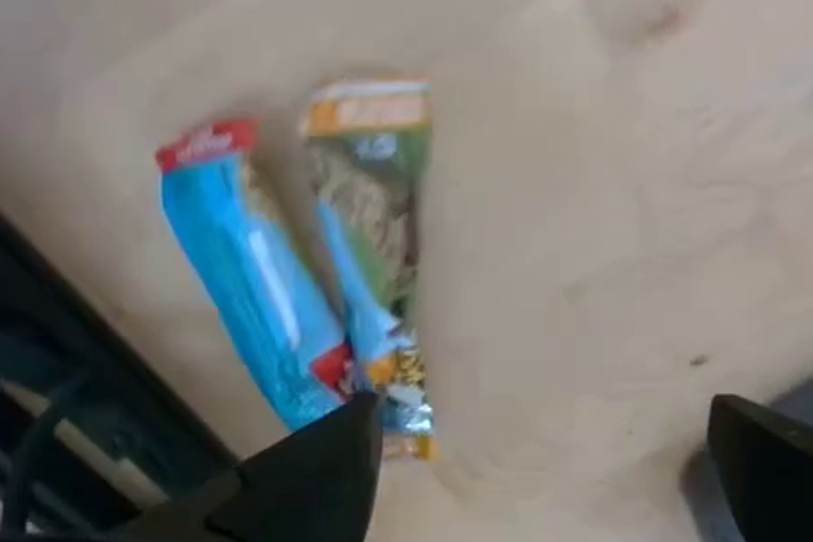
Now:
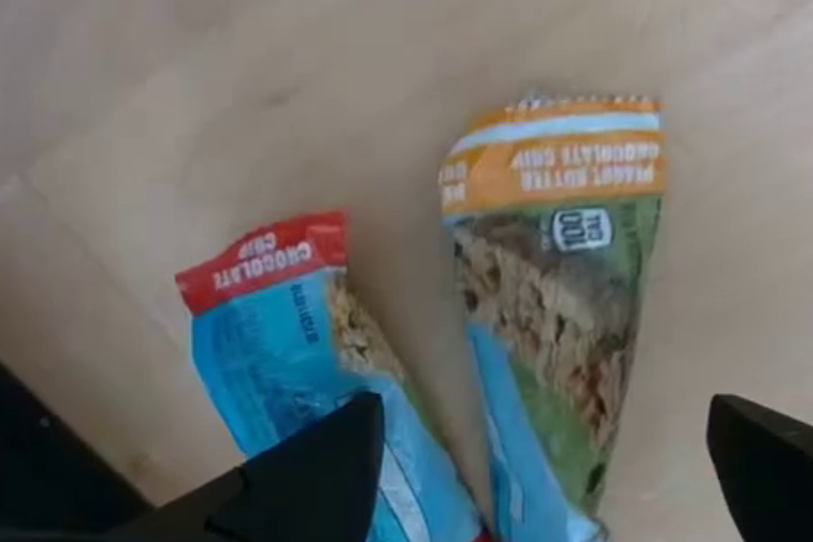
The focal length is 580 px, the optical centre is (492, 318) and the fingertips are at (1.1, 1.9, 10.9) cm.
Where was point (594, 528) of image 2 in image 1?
[396, 322]
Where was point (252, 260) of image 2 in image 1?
[198, 142]
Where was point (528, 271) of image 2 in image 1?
[347, 170]
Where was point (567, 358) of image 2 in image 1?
[370, 216]
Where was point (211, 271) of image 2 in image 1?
[174, 147]
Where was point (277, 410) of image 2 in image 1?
[212, 237]
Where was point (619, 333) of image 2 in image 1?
[402, 206]
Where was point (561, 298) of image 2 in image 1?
[366, 184]
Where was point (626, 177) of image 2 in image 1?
[403, 117]
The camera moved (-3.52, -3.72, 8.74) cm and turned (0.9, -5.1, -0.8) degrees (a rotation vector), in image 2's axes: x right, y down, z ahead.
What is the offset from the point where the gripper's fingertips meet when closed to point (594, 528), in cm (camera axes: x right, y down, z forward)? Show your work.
Match in image 1: (396, 322)
Lens distortion: small
Corrected for the turn = (396, 322) rotated by (-0.9, 5.1, 0.8) degrees = (448, 330)
Parallax in y = 330 − 528 = -198 px
Pixels from centre = 330 − 318 = 12 px
Depth = (focal length × move down − pixels from centre × move ahead) / parallax = (580 × (-3.72) − 12 × 8.74) / (-198) = (-2157.6 − 104.88) / (-198) = -2262.48 / (-198) = 11.4 cm
Right of the camera = (x − centre x) × depth / focal length = (594 − 492) × 11.4 / 580 = 2.0 cm
Down from the camera = (y − centre y) × depth / focal length = (528 − 318) × 11.4 / 580 = 4.1 cm
From the fingertips = (right, down, depth) − fingertips = (2.0, 4.1, 11.4) − (1.1, 1.9, 10.9) = (0.9, 2.2, 0.5) cm
Between the fingers? no
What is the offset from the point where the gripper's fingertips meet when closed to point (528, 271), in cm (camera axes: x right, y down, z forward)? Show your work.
Match in image 1: (347, 170)
Lens distortion: small
Corrected for the turn = (347, 170) rotated by (-0.9, 5.1, 0.8) degrees = (403, 181)
Parallax in x = 403 − 528 = -125 px
Pixels from centre = 403 − 492 = -89 px
Depth = (focal length × move right − pixels from centre × move ahead) / parallax = (580 × (-3.52) − (-89) × 8.74) / (-125) = (-2041.6 − (-777.86)) / (-125) = -1263.74 / (-125) = 10.1 cm
Right of the camera = (x − centre x) × depth / focal length = (528 − 492) × 10.1 / 580 = 0.6 cm
Down from the camera = (y − centre y) × depth / focal length = (271 − 318) × 10.1 / 580 = -0.8 cm
From the fingertips = (right, down, depth) − fingertips = (0.6, -0.8, 10.1) − (1.1, 1.9, 10.9) = (-0.5, -2.7, -0.8) cm
Between the fingers? no
